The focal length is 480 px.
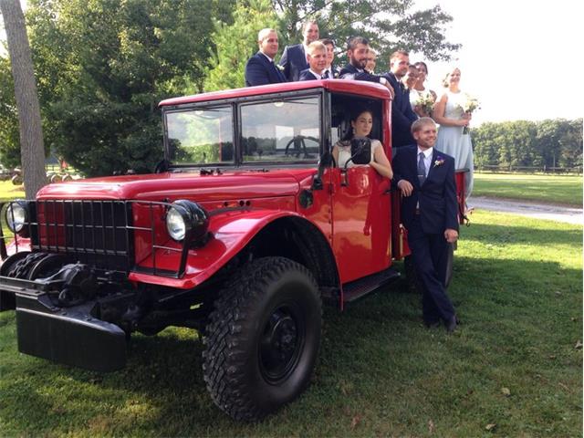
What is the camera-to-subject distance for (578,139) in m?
58.1

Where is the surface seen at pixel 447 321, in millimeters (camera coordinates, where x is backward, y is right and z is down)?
(-4297, 1399, 923)

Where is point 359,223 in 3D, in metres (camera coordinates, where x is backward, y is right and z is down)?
(-3.99, 0.56, 0.03)

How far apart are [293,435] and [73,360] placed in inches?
50.0

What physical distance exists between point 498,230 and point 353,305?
21.0ft

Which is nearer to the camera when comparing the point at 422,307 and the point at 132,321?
the point at 132,321

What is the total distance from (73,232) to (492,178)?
4203cm

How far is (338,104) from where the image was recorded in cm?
372

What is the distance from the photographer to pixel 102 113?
1412 centimetres

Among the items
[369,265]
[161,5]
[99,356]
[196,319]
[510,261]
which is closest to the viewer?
[99,356]

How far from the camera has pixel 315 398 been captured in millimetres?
3115

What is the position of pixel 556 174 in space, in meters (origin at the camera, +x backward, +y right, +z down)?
(-49.75, 27.50, -4.61)

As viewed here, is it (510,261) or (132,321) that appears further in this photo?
(510,261)

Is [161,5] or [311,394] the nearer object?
[311,394]

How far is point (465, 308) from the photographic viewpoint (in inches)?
194

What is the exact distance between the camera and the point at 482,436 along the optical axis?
271 centimetres

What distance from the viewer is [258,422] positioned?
2814 millimetres

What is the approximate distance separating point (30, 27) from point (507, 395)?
20.8 m

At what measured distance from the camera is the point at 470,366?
3.55 metres

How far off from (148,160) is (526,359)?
1105cm

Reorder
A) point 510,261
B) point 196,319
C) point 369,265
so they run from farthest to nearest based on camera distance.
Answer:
point 510,261 > point 369,265 > point 196,319

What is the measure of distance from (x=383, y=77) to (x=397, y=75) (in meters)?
0.47

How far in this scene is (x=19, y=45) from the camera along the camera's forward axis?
6938mm
